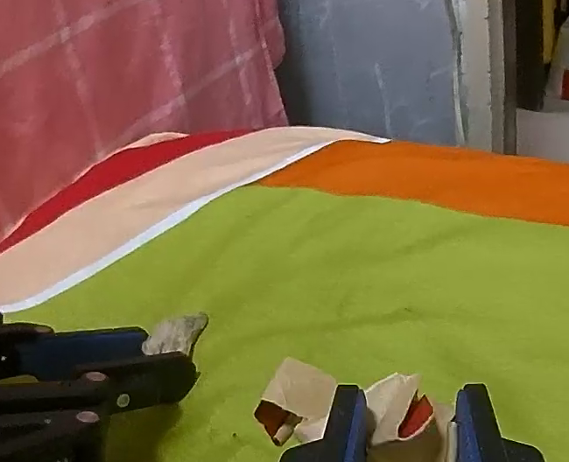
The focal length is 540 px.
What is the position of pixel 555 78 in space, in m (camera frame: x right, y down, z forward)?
(0.762, -0.458, 1.370)

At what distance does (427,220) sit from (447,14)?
0.454 meters

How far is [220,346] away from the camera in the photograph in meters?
0.204

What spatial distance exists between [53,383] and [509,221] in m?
0.187

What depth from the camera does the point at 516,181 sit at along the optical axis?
0.241 metres

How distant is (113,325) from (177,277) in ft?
0.120

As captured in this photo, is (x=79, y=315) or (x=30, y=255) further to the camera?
(x=30, y=255)

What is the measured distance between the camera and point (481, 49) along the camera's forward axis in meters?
0.595

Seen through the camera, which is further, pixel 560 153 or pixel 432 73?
pixel 560 153

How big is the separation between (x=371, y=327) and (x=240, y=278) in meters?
0.067

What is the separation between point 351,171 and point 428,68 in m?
0.424

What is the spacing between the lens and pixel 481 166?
261 mm

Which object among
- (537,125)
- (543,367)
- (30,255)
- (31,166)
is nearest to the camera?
(543,367)

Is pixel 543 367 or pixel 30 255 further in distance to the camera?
pixel 30 255

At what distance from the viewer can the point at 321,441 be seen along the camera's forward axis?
9.3 cm

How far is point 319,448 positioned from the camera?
0.298ft

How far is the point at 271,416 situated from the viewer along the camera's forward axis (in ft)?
0.466

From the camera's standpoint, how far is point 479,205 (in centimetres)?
23.1

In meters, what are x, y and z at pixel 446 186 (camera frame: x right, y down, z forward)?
(0.076, -0.022, 0.248)

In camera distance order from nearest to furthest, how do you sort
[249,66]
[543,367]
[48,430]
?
1. [48,430]
2. [543,367]
3. [249,66]

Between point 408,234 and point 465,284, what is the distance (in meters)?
0.040

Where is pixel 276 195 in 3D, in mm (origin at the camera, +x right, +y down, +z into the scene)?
(-4, -18, 272)

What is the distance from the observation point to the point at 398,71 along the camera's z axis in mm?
655
